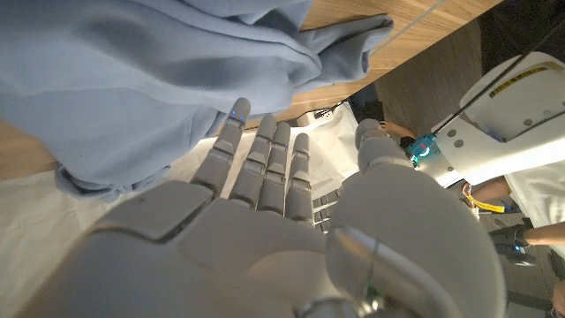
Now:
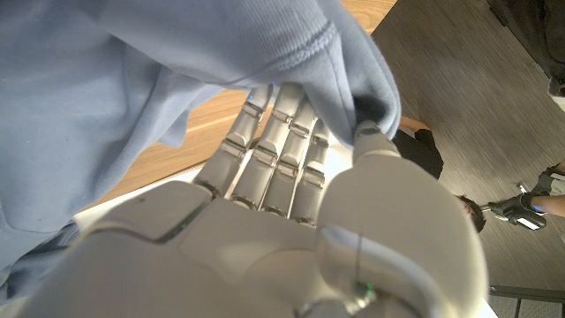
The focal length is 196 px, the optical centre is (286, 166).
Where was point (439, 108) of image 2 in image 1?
[427, 124]
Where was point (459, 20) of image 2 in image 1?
[461, 56]
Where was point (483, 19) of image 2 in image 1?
[478, 61]
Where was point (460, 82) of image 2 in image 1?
[448, 108]
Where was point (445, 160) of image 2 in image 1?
hidden
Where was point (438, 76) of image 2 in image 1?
[433, 98]
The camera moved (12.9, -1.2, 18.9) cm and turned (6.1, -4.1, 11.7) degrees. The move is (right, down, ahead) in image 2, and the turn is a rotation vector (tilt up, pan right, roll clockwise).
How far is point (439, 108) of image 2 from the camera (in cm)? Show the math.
Same point in image 1: (427, 124)
Lens distortion: small
Without the rotation = (427, 124) rotated by (-6.1, 4.1, -11.7) degrees = (435, 114)
Parallax in y = 114 - 108 = 6 px, too small to triangulate
Estimated depth ≈ 124.5 cm
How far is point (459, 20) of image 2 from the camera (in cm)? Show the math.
Same point in image 1: (461, 56)
Lens distortion: small, but non-square pixels can throw off triangulation
Estimated depth ≈ 103.6 cm
